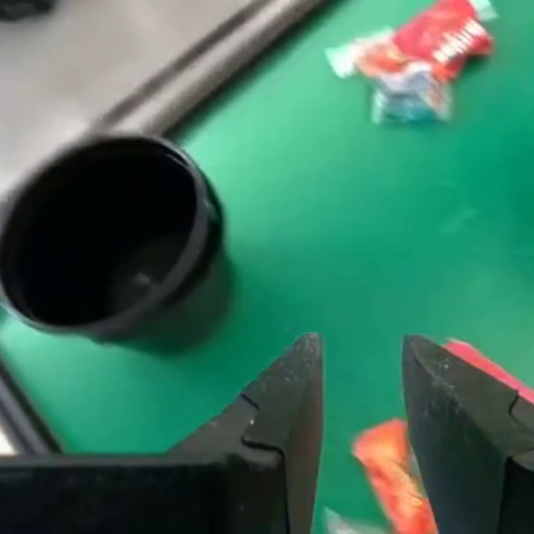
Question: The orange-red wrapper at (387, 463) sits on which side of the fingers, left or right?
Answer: Right.

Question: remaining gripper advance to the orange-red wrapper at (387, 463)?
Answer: 0.154 m.

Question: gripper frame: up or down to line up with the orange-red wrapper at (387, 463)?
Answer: Down.

